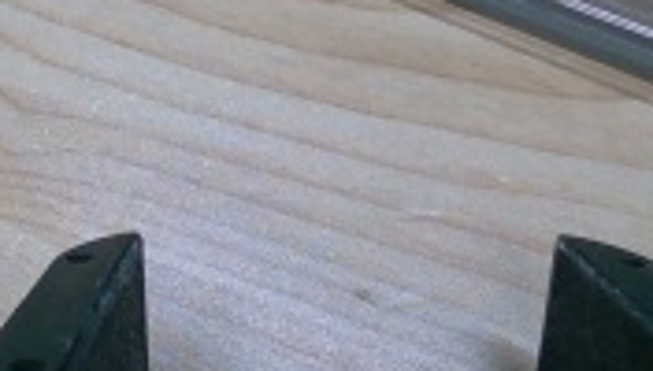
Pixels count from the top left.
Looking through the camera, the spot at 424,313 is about 0.113 m away.
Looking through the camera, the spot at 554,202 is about 0.125 m away.
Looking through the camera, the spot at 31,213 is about 0.119 m away.
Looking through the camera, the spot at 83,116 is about 0.130 m away.
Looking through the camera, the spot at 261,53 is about 0.140 m away.
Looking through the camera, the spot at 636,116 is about 0.136 m away.
